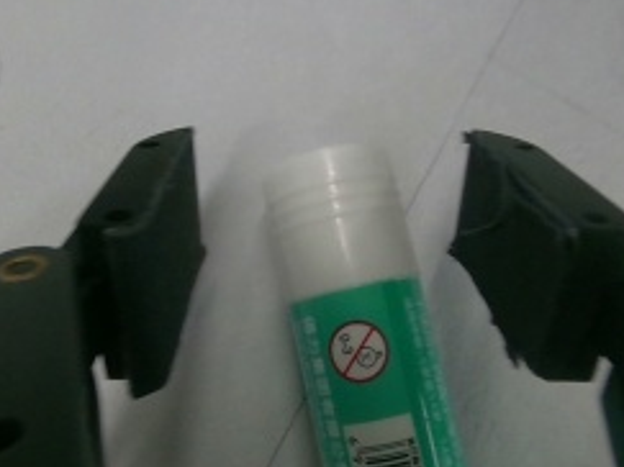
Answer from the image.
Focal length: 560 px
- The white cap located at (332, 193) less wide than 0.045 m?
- Yes.
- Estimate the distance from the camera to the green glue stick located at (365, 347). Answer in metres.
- It's about 0.092 m away.
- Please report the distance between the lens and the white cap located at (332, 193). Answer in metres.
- About 0.098 m from the camera.
